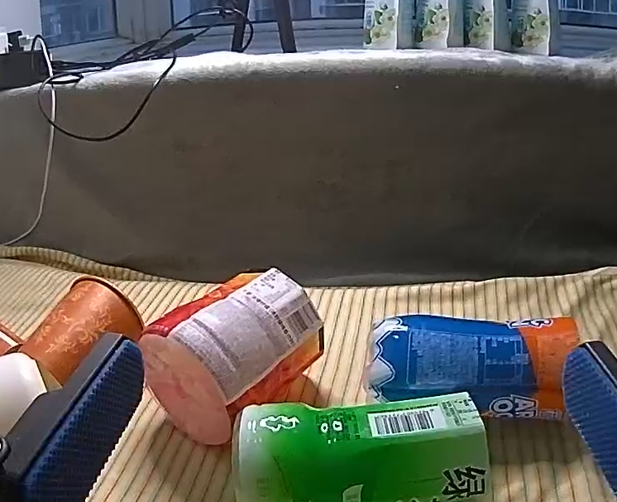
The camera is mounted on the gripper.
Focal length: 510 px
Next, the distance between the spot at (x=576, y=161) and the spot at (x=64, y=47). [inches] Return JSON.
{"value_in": 40.4}

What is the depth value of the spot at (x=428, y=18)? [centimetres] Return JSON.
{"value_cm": 55.4}

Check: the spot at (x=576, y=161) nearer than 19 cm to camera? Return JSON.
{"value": false}

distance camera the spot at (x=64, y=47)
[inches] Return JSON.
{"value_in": 38.1}

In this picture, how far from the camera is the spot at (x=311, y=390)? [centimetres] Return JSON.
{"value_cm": 33.4}

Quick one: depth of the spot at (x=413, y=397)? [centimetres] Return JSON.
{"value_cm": 26.5}

